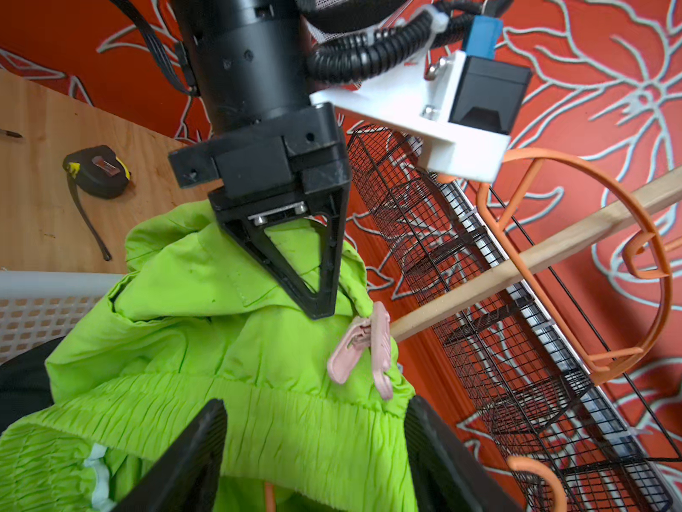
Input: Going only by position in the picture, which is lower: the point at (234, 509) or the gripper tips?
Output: The point at (234, 509)
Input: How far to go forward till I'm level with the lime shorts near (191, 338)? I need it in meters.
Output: ~0.094 m
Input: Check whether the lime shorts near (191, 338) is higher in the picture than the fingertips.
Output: Yes
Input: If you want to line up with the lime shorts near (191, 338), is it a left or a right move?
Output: Left
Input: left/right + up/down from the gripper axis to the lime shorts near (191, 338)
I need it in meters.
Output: Left 0.091 m, then down 0.056 m
